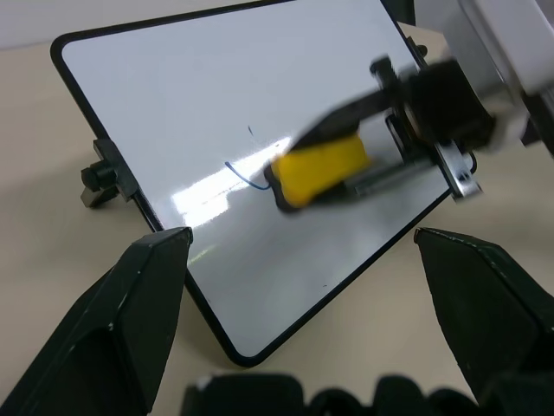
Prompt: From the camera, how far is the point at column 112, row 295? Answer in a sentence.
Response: Its depth is about 6.3 cm.

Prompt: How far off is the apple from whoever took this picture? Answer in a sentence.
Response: I can't see the apple here.

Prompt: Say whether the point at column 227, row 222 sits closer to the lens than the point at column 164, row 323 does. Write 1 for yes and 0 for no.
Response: 0

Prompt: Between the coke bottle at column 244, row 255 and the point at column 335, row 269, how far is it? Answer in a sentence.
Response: I'd need a view that shows the coke bottle, and this one doesn't.

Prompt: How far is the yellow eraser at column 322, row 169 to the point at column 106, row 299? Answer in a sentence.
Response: The distance is about 14.8 cm.

